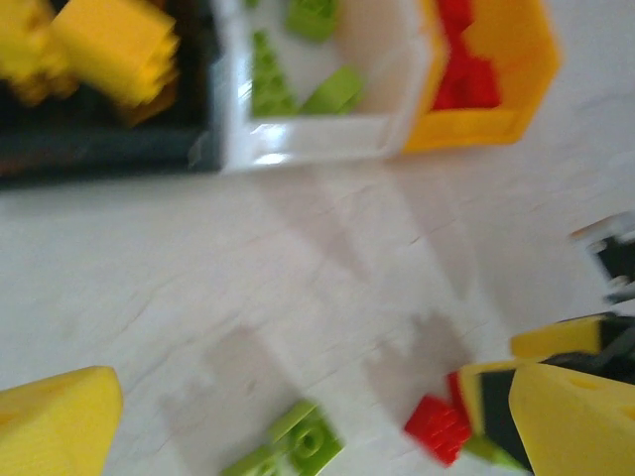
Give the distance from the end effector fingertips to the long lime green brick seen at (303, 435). I estimate 14.6 cm.
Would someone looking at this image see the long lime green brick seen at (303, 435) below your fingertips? Yes.
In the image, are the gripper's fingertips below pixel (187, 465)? No.
